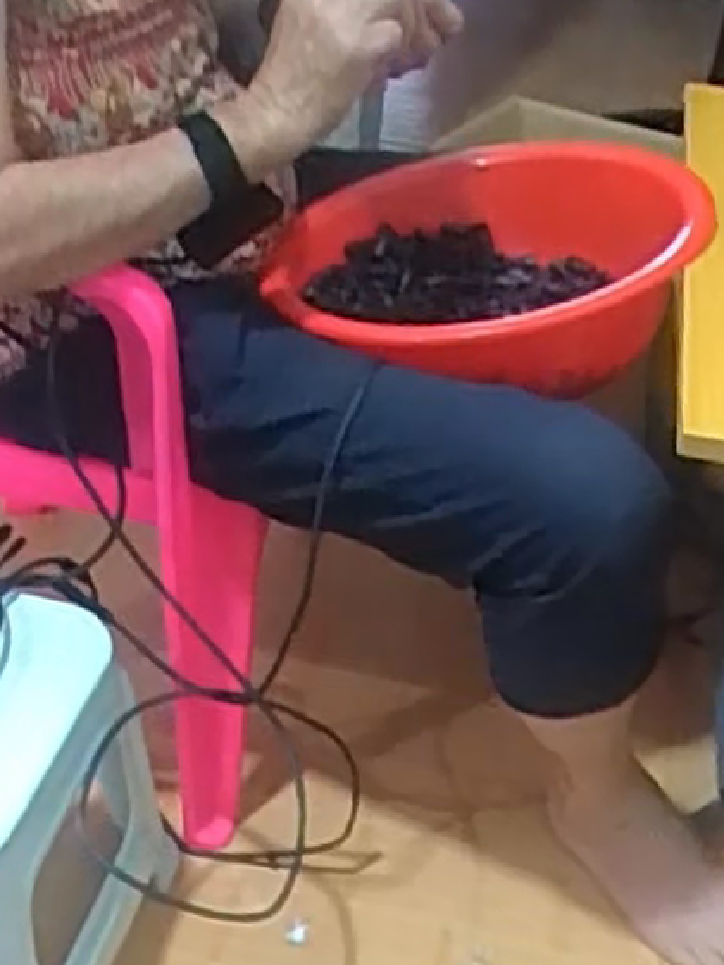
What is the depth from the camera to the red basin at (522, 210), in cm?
102.4
